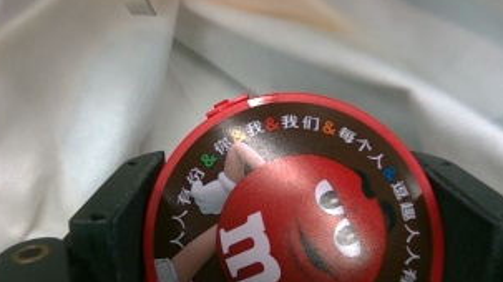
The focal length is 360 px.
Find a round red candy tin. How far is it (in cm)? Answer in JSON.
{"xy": [294, 254], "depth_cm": 6.8}
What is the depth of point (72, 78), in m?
0.138
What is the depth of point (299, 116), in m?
0.072
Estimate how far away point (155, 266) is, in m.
0.069
